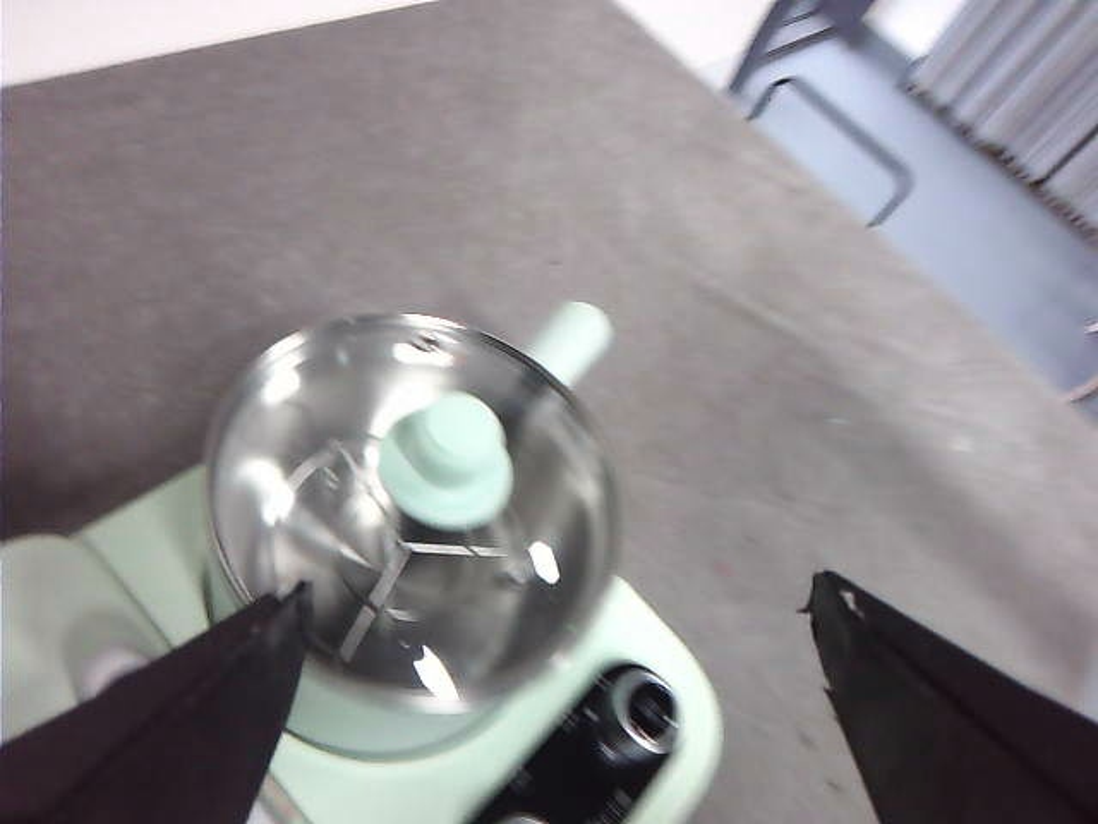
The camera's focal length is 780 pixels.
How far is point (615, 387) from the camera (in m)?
0.557
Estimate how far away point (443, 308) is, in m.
0.538
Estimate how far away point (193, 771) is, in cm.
9.1
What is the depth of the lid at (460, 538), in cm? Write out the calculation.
Actual span ~ 15.7 cm
Edges: (251, 368), (576, 632)
Span in the image = sqrt((576 - 251)**2 + (632 - 368)**2) = 419 px
Depth = focal length * actual span / span in the image = 780 * 15.7 / 419 = 29.2 cm
